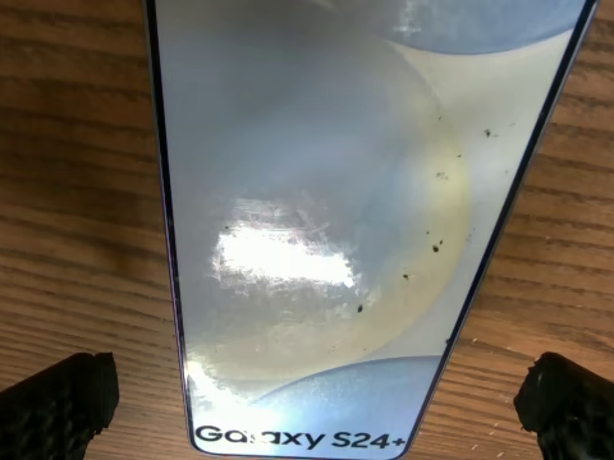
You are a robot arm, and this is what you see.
At what distance from the camera does point (7, 174) appear? No need to be exact. 0.09 meters
At what distance from the camera does point (499, 427) appear? No need to be exact. 0.15 meters
At what distance from the camera does point (56, 294) appear? No need to be exact. 0.11 meters
At what distance from the camera does point (175, 376) appear? No need to be exact. 0.13 meters
At what distance from the camera does point (495, 87) appear? No need to be exact. 0.08 meters
At what distance from the camera does point (585, 116) appear? No need to be exact. 0.09 meters
Could you work out the distance between point (499, 427) and point (142, 394)? No need to be exact. 0.13 meters
Tell me the distance from the camera to point (142, 394). No need to be exact. 0.14 meters
